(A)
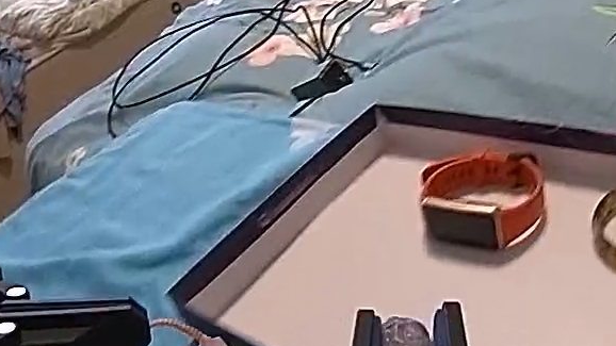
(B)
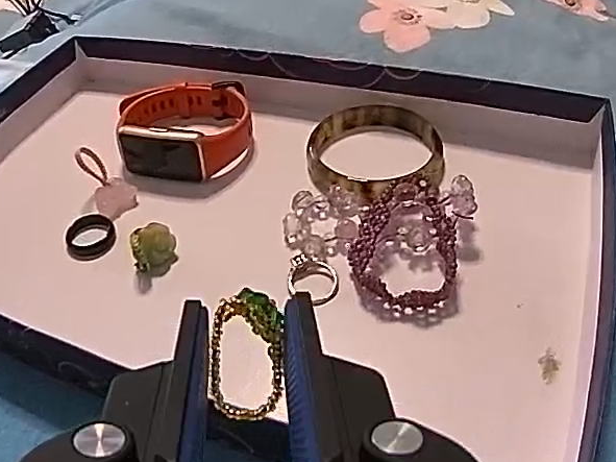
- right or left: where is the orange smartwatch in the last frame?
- Left.
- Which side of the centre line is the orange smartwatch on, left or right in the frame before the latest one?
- Right.
